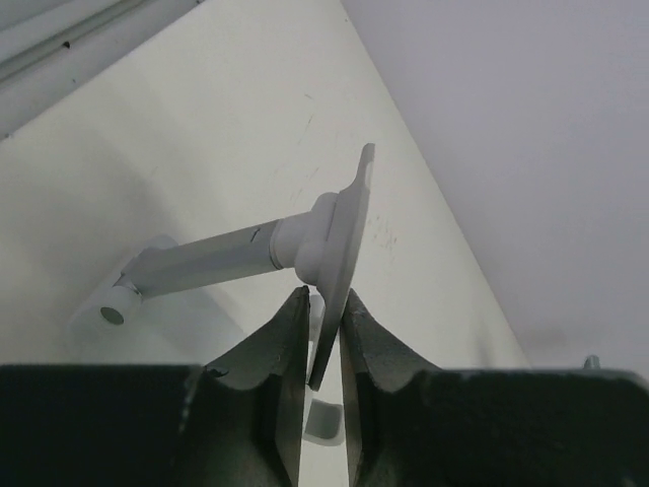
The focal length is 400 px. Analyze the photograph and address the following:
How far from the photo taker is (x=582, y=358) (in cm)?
90.4

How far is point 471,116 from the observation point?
0.552 metres

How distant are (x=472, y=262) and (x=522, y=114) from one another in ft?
0.832

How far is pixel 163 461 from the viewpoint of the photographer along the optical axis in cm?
3.0

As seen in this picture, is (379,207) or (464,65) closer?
(379,207)

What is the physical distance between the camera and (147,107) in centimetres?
20.5

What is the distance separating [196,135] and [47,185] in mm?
90

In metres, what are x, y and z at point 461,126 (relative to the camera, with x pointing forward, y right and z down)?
(0.565, 0.192, -0.176)

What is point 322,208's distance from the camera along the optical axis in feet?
0.414

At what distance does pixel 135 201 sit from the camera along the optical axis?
18.7cm

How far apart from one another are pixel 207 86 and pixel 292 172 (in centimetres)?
8.4

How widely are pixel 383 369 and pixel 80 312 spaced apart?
5.32 inches

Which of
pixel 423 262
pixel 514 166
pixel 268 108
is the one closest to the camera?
pixel 268 108

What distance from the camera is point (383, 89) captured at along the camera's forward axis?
516mm

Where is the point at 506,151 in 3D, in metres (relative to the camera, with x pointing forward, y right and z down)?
(0.578, 0.263, -0.143)

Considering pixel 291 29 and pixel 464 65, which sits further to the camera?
pixel 464 65

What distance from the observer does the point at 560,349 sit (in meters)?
0.897
